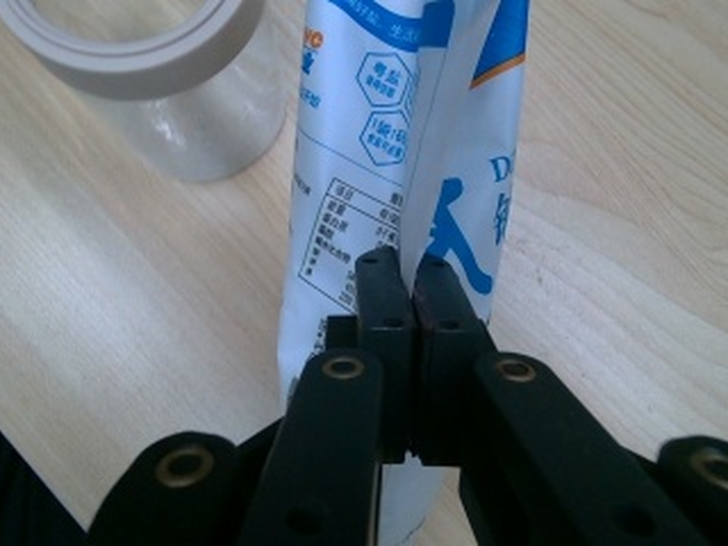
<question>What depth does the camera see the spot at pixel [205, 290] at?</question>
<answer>0.219 metres.</answer>
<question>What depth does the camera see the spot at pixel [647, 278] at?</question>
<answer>0.230 metres.</answer>
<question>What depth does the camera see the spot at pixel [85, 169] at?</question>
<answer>0.226 metres.</answer>
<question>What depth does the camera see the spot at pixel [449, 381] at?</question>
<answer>0.080 metres.</answer>
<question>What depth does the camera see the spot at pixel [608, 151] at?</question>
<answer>0.240 metres.</answer>
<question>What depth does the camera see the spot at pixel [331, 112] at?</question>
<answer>0.118 metres.</answer>
